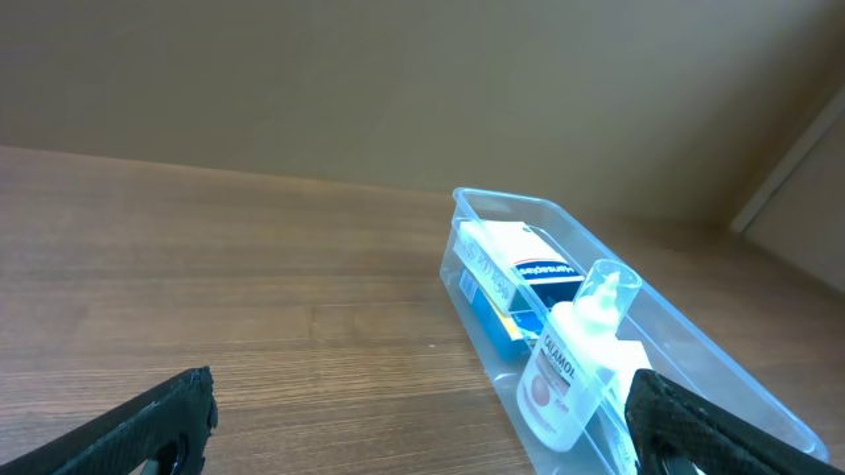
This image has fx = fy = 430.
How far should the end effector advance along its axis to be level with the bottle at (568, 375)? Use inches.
5.3 in.
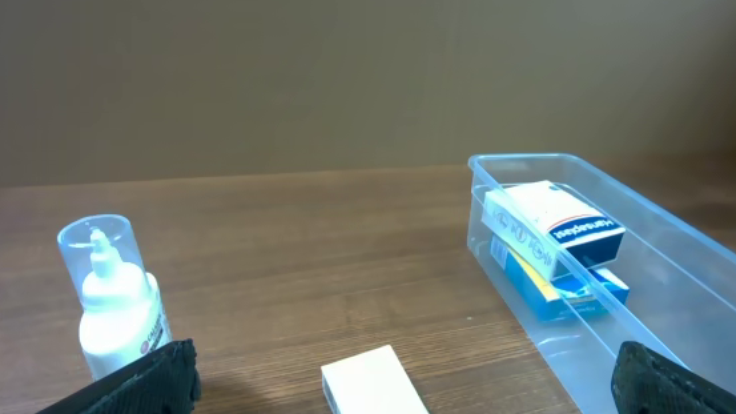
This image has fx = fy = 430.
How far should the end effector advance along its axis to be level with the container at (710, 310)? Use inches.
7.4 in.
